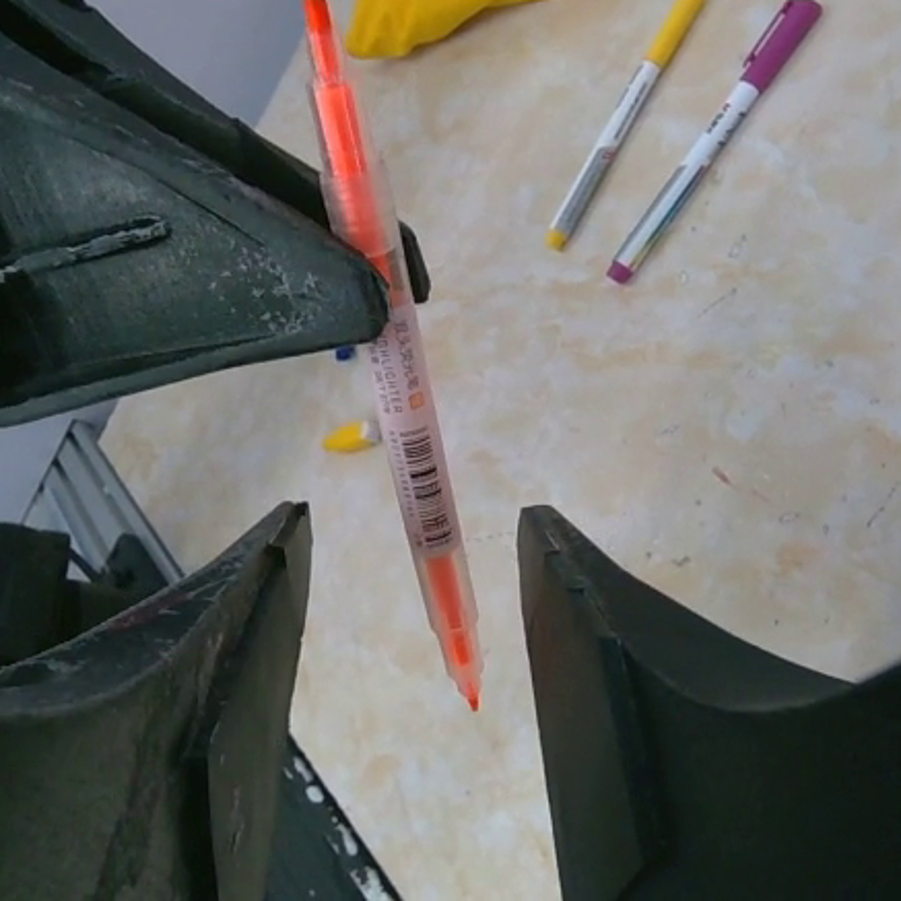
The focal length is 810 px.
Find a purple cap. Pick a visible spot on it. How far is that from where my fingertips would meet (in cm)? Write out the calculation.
Where the fingertips would meet: pixel (416, 523), depth ≈ 14.9 cm
Purple cap: pixel (801, 13), depth ≈ 33.6 cm
Ahead = object depth − fingertip depth = 33.6 − 14.9 = 18.7 cm
Right of the fingertips ≈ 15.7 cm
Down from the fingertips ≈ -18.8 cm
Straight-line distance = √(ahead² + right² + down²) = √(18.7² + 15.7² + (-18.8)²) = 30.8 cm
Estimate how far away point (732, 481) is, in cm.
30.2
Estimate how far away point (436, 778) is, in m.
0.352
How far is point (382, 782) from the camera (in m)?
0.371
